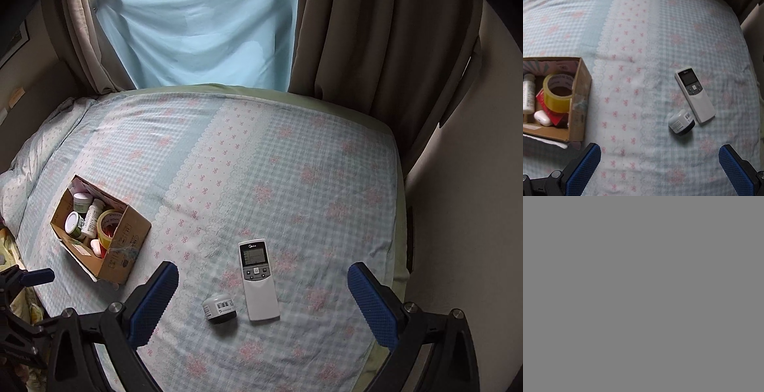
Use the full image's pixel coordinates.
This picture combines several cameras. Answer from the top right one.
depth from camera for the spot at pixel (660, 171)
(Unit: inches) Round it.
12 in.
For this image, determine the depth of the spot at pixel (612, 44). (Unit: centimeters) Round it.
40 cm or so.
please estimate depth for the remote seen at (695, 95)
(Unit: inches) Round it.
Close to 15 in.
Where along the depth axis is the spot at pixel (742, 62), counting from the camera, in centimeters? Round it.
Roughly 44 cm.
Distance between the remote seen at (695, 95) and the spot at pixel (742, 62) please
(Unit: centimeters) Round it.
29 cm
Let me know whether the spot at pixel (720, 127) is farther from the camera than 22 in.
No.
